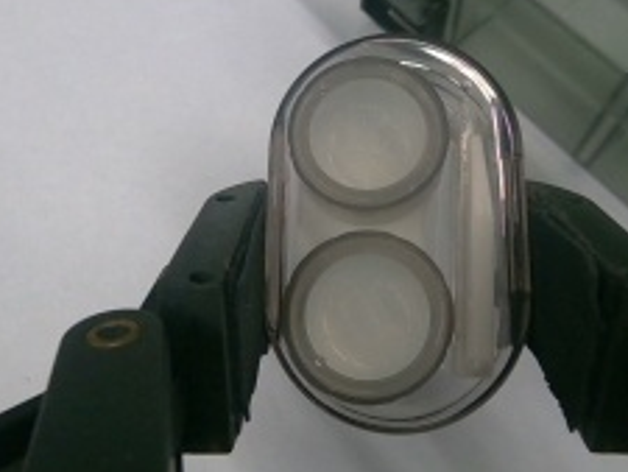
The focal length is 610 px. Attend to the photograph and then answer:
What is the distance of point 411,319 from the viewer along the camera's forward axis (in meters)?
0.082

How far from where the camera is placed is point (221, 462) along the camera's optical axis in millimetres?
143

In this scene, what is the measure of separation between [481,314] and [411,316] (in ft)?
0.034

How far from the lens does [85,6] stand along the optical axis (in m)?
0.185

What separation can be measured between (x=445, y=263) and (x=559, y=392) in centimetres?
2.3

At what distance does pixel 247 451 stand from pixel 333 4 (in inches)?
4.87

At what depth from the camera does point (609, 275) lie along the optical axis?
7.1cm

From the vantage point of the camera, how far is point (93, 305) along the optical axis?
6.21 inches

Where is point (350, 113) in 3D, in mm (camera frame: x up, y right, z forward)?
(19, 6, 95)

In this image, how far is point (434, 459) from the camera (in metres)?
0.138

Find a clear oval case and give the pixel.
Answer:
(394,227)

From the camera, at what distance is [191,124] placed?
0.169 meters

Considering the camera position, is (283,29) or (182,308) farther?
(283,29)

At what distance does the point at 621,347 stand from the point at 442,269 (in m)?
0.025

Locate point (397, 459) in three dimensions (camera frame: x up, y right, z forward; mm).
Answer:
(-51, 19, 139)

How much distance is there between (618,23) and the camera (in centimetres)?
16.2

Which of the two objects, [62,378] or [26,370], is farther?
[26,370]
